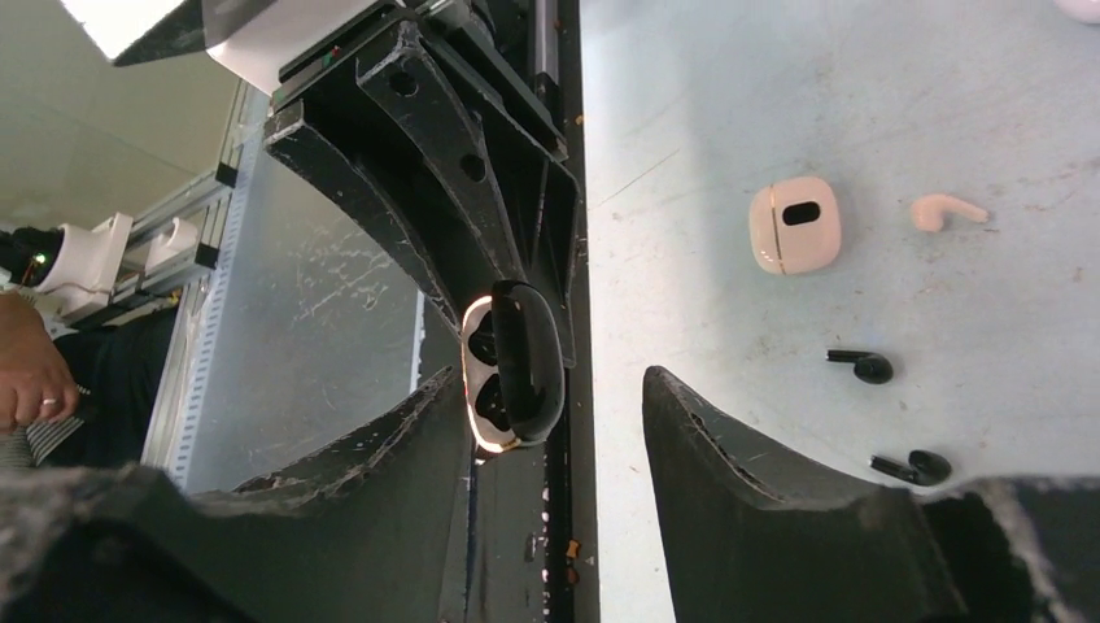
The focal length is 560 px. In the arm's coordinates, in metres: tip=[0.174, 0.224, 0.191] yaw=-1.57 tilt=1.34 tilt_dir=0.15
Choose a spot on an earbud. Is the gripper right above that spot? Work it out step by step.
Earbud: pixel (926, 473)
Where the gripper would land: (742, 463)
Gap right in the image ≈ 0.081 m
Gap up in the image ≈ -0.012 m
Image right, in the arm's axes = (cos(yaw), sin(yaw)) = (cos(-1.57), sin(-1.57)) = (0.001, -1.000)
Image up, in the arm's axes = (-sin(yaw), cos(yaw)) = (1.000, 0.001)
Move = gap right * image right + gap up * image up = 0.081 * (0.001, -1.000) + (-0.012) * (1.000, 0.001) = (-0.012, -0.081) m
Goal = tip + move = (0.174, 0.224) + (-0.012, -0.081) = (0.162, 0.143) m
Length of the move = sqrt((-0.012)^2 + (-0.081)^2) = 0.082 m
Lined up (within 0.02 m)? 0.082 >= 0.02, so no
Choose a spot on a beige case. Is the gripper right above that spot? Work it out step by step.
Beige case: pixel (791, 210)
Where the gripper would land: (742, 463)
Gap right in the image ≈ 0.050 m
Gap up in the image ≈ 0.124 m
Image right, in the arm's axes = (cos(yaw), sin(yaw)) = (cos(-1.57), sin(-1.57)) = (0.001, -1.000)
Image up, in the arm's axes = (-sin(yaw), cos(yaw)) = (1.000, 0.001)
Move = gap right * image right + gap up * image up = 0.050 * (0.001, -1.000) + 0.124 * (1.000, 0.001) = (0.124, -0.050) m
Goal = tip + move = (0.174, 0.224) + (0.124, -0.050) = (0.298, 0.174) m
Length of the move = sqrt(0.124^2 + (-0.050)^2) = 0.134 m
Lined up (within 0.02 m)? 0.134 >= 0.02, so no
